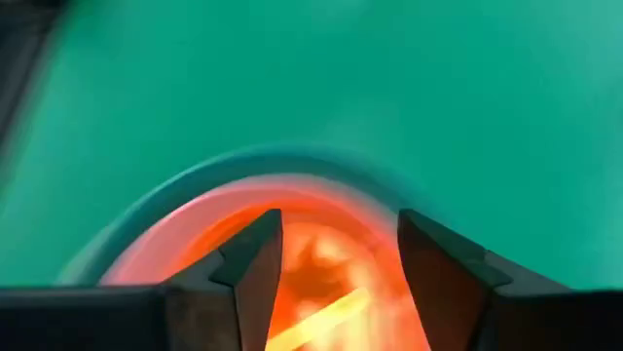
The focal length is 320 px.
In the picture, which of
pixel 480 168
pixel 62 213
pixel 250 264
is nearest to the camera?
pixel 250 264

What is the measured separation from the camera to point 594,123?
286mm

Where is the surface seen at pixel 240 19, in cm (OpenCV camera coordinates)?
(-5.7, -13.1, 26.2)

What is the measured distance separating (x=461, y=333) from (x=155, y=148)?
0.224 meters

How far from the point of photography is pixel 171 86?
0.793 ft

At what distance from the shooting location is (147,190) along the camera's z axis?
22.3cm

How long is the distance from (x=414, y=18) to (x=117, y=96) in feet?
0.850

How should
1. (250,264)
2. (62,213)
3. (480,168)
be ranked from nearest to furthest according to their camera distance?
(250,264), (62,213), (480,168)

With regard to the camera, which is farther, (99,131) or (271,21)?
(271,21)

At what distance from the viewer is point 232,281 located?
60 millimetres

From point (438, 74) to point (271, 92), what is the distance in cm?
14.8

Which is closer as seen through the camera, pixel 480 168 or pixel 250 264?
pixel 250 264

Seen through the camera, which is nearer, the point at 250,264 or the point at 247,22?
the point at 250,264

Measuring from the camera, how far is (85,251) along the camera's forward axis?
0.690 feet

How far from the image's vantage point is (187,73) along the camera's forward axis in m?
0.245

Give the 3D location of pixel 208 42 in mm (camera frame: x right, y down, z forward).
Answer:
(-81, -108, 254)

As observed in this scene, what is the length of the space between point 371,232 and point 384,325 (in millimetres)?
64

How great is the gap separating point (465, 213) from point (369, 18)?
0.187 meters

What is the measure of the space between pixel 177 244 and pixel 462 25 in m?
0.305

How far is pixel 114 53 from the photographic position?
24.2 cm

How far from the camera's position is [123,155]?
226 mm

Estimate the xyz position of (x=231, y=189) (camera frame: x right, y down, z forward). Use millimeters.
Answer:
(-51, 9, 206)

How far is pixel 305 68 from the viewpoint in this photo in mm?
260
